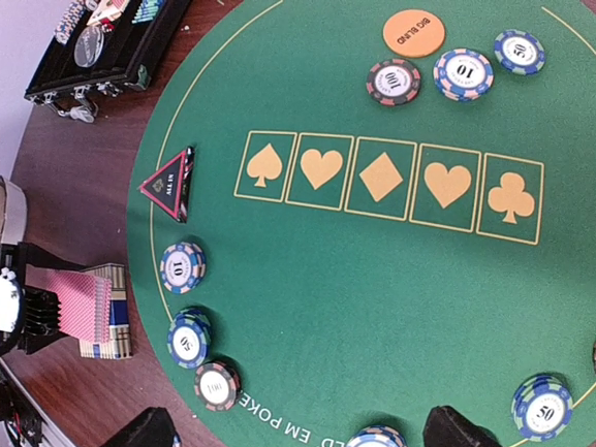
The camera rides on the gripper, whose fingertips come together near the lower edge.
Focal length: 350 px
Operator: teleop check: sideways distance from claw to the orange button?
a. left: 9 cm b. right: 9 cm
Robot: b
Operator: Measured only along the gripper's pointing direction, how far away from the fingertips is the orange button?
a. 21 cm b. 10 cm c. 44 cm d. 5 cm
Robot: a
